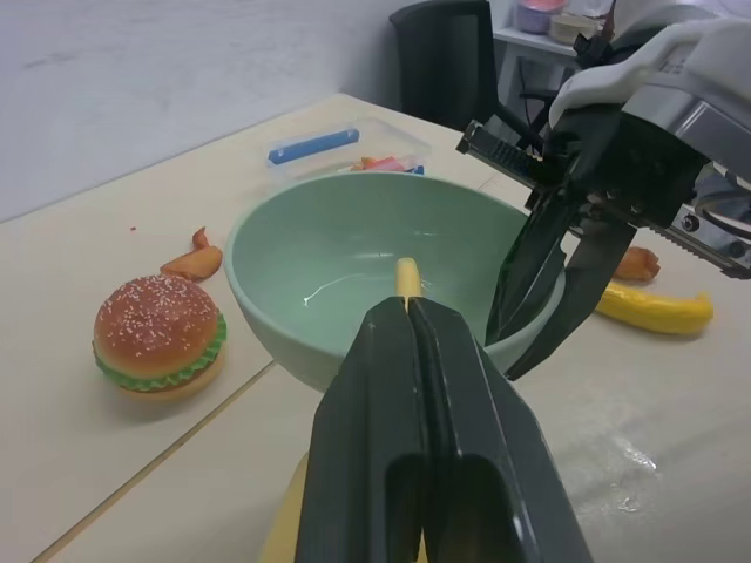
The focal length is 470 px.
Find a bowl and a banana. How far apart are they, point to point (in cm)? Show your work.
Bowl: pixel (311, 258), depth: about 20.9 cm
Banana: pixel (665, 316), depth: about 39.5 cm
Gap in the image plane: about 28.1 cm
Depth gap = 39.5 - 20.9 = 18.6 cm
Total distance = sqrt(gap in the image plane^2 + depth gap^2) = sqrt(28.1^2 + 18.6^2) = 33.7 cm
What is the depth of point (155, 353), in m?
0.300
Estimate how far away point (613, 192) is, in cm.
14.9
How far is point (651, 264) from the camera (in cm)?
43.8
